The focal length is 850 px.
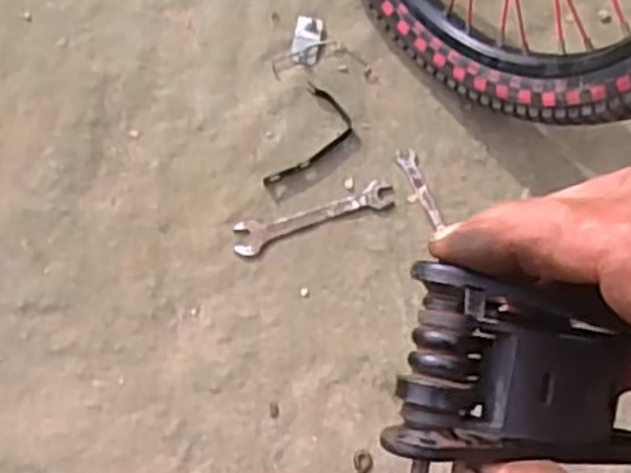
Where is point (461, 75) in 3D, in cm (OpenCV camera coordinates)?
(13.2, -14.6, 77.0)

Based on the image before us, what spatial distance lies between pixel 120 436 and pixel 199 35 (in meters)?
0.389

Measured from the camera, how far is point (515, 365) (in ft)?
0.660

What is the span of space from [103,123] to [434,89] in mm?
318

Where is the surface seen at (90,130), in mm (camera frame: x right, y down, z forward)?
(-213, -100, 806)

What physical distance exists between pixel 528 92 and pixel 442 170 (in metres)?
0.111

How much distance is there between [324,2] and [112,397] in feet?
1.419

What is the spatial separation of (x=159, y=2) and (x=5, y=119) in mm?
192

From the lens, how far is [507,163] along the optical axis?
79.9 cm

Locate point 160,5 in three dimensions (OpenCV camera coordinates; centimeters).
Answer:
(-15.6, -23.3, 85.5)

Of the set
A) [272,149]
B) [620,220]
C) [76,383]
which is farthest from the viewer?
[272,149]

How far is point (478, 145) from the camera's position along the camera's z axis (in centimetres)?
79.8

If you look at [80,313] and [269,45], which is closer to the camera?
[80,313]

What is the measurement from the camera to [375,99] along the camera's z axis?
2.680 feet

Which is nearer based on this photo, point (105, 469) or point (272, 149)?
point (105, 469)

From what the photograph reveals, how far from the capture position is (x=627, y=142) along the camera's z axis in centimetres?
79.8

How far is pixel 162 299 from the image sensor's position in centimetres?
75.2

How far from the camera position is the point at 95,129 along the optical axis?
806 millimetres

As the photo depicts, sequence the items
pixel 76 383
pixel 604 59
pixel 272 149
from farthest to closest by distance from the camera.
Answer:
pixel 272 149 > pixel 76 383 > pixel 604 59

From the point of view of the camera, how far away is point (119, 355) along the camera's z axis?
2.406ft

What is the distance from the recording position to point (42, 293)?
29.45 inches

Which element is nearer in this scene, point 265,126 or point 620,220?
point 620,220

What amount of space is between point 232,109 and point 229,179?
0.072m
